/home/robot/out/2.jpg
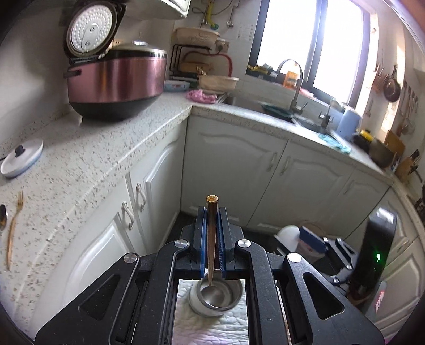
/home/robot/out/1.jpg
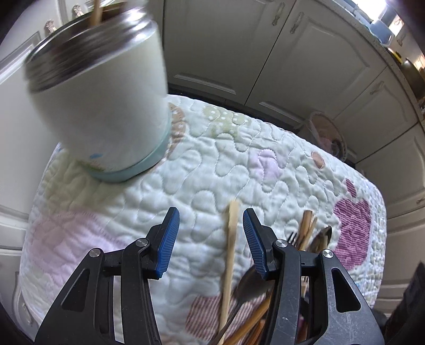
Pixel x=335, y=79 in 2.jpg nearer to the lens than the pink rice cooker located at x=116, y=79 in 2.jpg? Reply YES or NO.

NO.

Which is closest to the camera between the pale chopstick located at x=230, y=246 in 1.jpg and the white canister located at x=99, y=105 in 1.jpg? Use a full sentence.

Out of the pale chopstick located at x=230, y=246 in 1.jpg and the white canister located at x=99, y=105 in 1.jpg, closest to the camera is the white canister.

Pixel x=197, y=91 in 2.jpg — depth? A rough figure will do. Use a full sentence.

Looking through the camera, pixel x=197, y=91 in 2.jpg is about 71 cm away.

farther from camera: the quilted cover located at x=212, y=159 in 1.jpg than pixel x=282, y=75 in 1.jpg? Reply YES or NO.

NO.

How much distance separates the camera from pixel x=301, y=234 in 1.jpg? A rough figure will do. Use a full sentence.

The range from the camera to pixel x=301, y=234 in 1.jpg is 14 cm.

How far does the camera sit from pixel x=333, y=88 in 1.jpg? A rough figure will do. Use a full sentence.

Pixel x=333, y=88 in 1.jpg appears at a camera distance of 50 cm.

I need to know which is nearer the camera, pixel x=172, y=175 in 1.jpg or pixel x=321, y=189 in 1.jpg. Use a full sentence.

Depth-wise, of pixel x=172, y=175 in 1.jpg and pixel x=321, y=189 in 1.jpg, the nearer is pixel x=172, y=175 in 1.jpg.

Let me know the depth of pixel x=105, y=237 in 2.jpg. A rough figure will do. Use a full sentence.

The distance between the lens and pixel x=105, y=237 in 2.jpg is 29 cm.

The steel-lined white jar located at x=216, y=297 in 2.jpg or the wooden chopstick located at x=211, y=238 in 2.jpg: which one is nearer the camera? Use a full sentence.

Of the two, the steel-lined white jar located at x=216, y=297 in 2.jpg and the wooden chopstick located at x=211, y=238 in 2.jpg, the one nearest the camera is the wooden chopstick.

